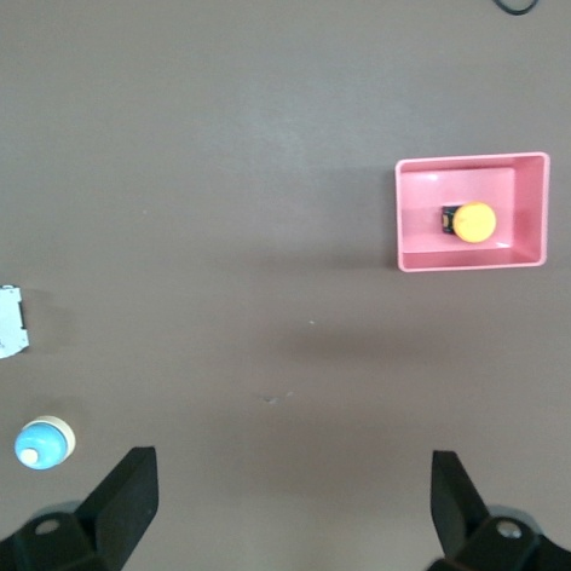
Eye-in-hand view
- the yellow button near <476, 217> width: 3.9 centimetres
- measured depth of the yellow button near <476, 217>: 43.9 centimetres
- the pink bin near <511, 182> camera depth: 51.2 centimetres
